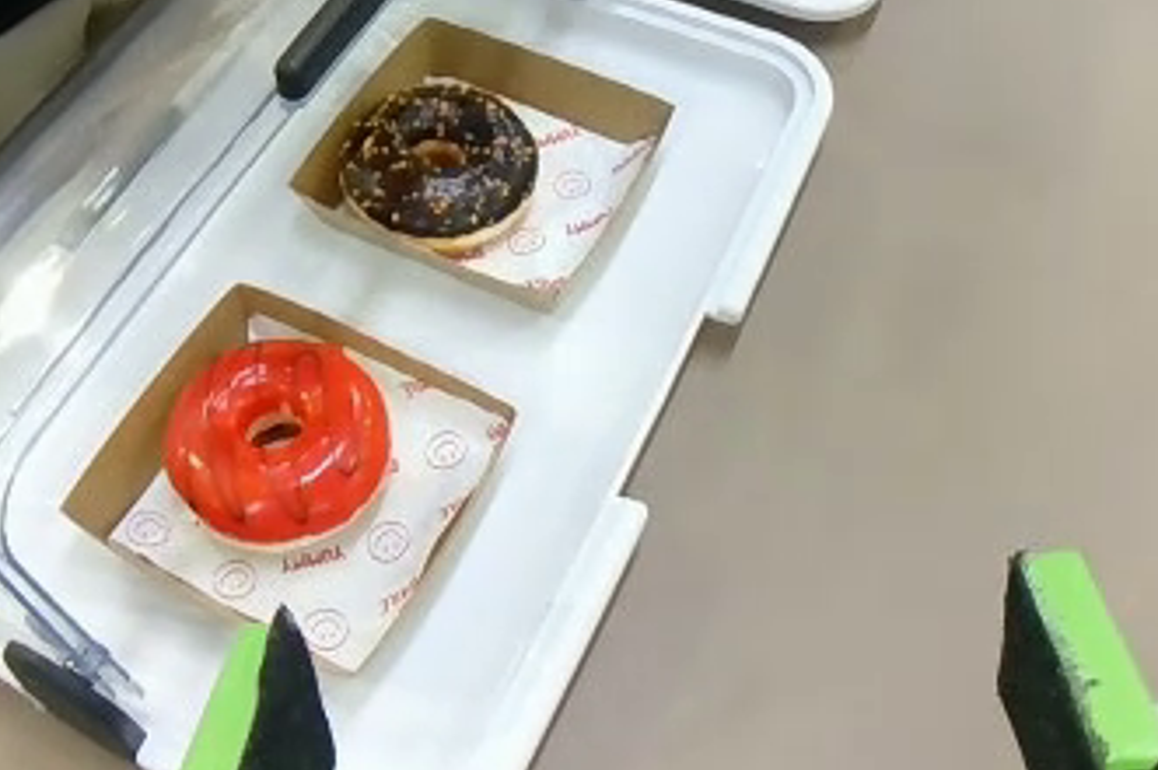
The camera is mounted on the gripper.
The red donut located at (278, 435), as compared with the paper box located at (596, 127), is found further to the left in the image.
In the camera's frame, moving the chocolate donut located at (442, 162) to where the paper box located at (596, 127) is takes 2.9 inches to the right, 0.8 inches up and 1.5 inches forward.
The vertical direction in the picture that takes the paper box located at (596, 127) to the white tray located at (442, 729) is down.
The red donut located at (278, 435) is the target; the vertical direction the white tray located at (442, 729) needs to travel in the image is up.
